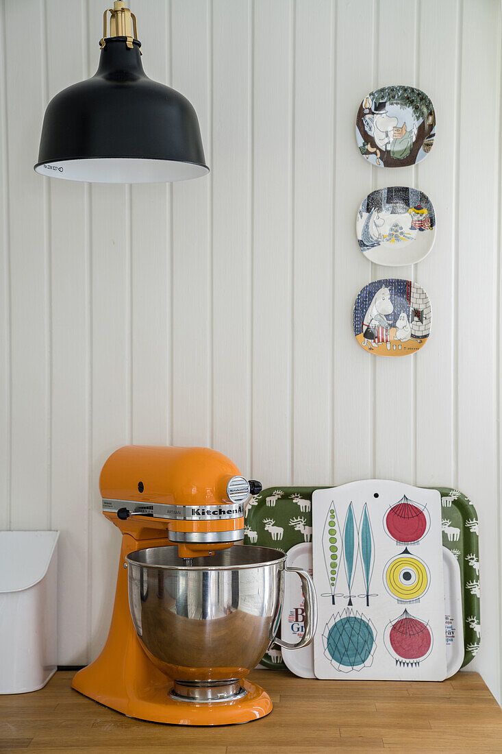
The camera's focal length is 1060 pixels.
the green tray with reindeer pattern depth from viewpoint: 1.56m.
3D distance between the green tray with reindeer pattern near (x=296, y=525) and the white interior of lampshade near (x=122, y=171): 0.56m.
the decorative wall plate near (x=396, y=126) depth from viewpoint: 1.56m.
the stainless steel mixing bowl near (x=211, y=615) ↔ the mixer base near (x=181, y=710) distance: 0.14m.
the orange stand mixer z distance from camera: 1.32m.
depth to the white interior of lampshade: 1.44m.
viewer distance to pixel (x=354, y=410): 1.58m.
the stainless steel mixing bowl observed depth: 1.32m.
